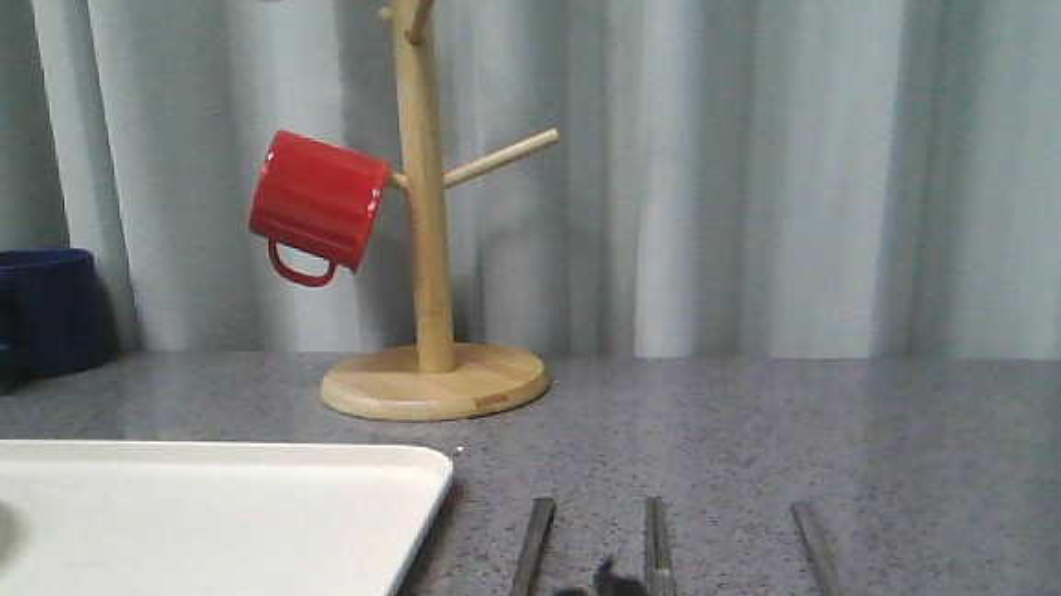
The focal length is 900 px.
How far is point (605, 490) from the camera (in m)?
0.448
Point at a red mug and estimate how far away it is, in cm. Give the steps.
Location: (317, 199)
Edges: (257, 194), (370, 231)
Size in pixels = √((370 - 257)² + (231 - 194)²) = 119 px
True size ≈ 6.6 cm
Distance = focal length · true size / size in pixels = 900 · 6.6 / 119 = 49.9 cm
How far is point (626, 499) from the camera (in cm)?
43.8
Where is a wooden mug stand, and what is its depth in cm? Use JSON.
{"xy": [431, 379], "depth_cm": 58.9}
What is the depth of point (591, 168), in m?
0.655
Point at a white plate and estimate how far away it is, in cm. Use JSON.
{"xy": [197, 591], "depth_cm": 35.5}
